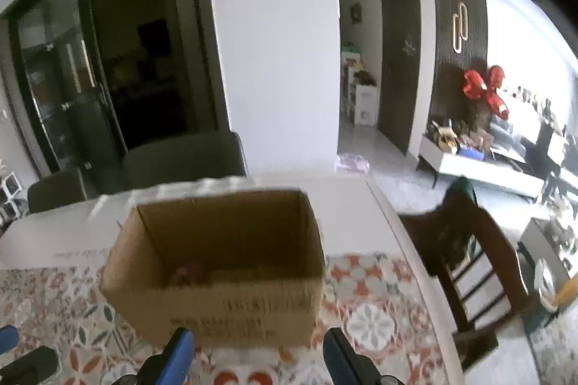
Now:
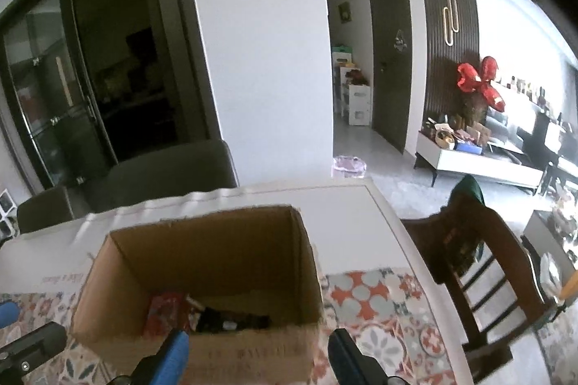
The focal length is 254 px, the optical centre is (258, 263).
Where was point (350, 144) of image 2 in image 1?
[354, 142]
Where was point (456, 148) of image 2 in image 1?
[458, 153]
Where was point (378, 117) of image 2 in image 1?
[383, 118]
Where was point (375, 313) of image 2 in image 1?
[370, 291]
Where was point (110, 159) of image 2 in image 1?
[120, 146]
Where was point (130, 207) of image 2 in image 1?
[143, 190]
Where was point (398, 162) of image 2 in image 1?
[401, 163]
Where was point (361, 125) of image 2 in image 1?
[366, 125]
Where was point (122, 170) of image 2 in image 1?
[137, 155]
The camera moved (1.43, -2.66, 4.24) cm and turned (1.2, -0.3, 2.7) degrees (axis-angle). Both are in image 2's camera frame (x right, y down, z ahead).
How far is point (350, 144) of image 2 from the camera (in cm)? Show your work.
Same point in image 1: (354, 142)
Lens distortion: too large to triangulate
Depth ≈ 246.1 cm
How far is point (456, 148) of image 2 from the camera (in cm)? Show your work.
Same point in image 1: (458, 153)
Lens distortion: too large to triangulate
Depth ≈ 143.0 cm
